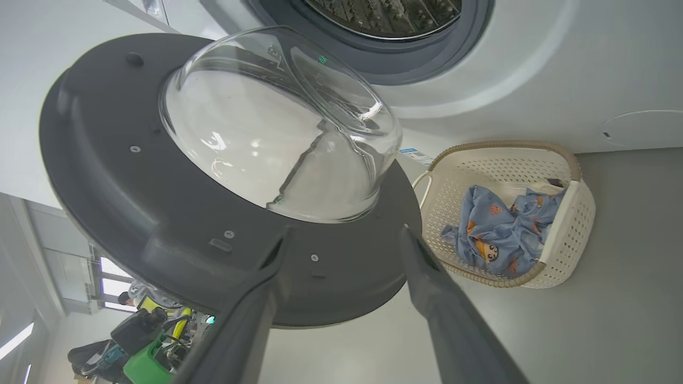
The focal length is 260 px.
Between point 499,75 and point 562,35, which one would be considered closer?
point 562,35

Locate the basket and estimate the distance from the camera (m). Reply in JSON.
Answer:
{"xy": [576, 213], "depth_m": 0.348}

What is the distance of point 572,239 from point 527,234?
0.06 m

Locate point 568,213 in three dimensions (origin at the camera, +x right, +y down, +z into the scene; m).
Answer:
(0.285, 0.028, 0.329)

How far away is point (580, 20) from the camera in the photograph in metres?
0.23

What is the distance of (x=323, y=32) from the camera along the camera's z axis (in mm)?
461

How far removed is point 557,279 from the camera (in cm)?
38.2

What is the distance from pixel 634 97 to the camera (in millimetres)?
297

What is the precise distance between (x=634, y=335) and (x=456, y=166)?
1.216 ft

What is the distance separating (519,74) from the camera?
0.33m

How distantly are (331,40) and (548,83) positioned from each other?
334mm

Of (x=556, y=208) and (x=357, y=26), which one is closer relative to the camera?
(x=556, y=208)

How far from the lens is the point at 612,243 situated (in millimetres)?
371

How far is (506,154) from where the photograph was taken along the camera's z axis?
47.3cm

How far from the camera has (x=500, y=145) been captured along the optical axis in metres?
0.46

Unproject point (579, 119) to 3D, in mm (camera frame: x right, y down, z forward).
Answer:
(337, -104, 369)

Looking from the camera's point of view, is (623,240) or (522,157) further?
(522,157)

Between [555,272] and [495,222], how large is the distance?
11.1 cm
